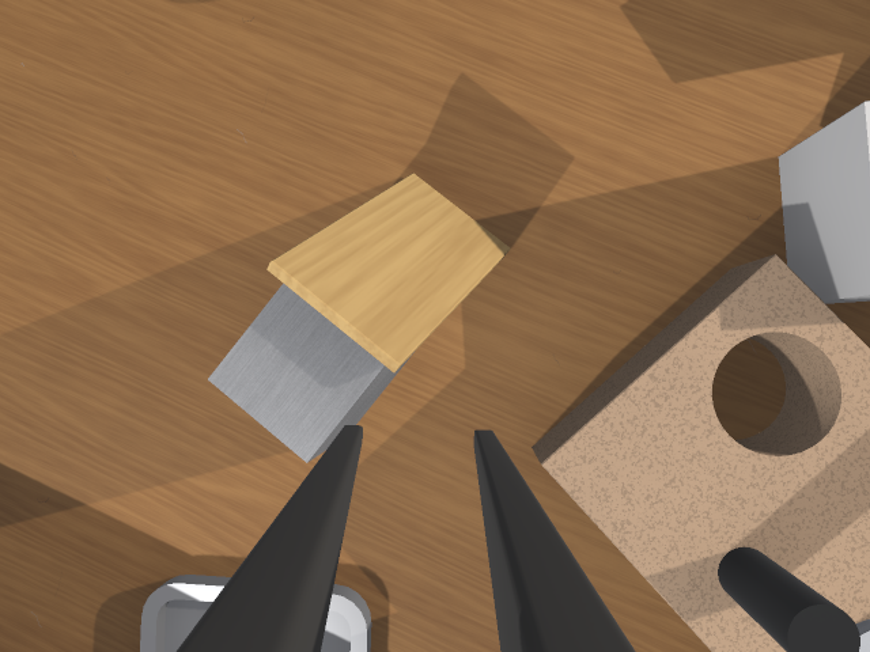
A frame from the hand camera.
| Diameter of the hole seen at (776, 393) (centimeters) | 4.7 centimeters |
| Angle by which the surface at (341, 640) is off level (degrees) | 0° |
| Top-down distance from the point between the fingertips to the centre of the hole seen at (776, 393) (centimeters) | 12.5 centimeters |
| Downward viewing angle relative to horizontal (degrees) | 86° |
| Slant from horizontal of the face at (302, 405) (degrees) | 0° |
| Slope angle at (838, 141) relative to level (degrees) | 90° |
